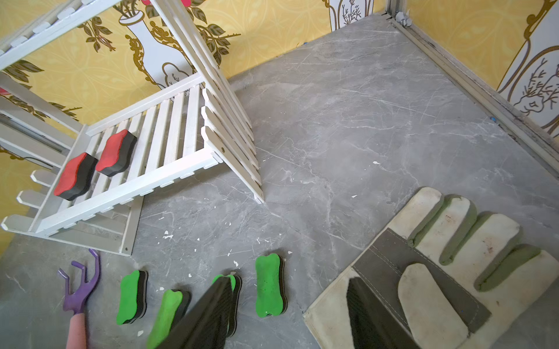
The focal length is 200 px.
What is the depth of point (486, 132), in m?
0.30
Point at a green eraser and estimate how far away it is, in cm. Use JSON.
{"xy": [270, 297], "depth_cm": 25.9}
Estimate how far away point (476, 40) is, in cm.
38.1
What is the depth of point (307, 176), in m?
0.35
